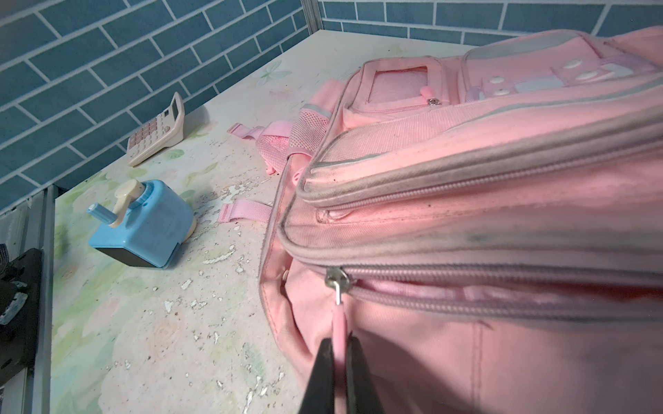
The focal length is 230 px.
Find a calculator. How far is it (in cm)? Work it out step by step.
Position in the image: (158, 130)
Endpoints: (128, 164), (184, 110)
Size in the image = √((184 - 128)² + (164 - 110)²) = 78 px
Physical size ≈ 14.3 cm
Distance = focal length · physical size / size in the image = 230 · 14.3 / 78 = 42.2 cm
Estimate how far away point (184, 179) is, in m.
0.383
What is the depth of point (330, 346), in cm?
8.5
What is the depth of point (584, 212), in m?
0.087
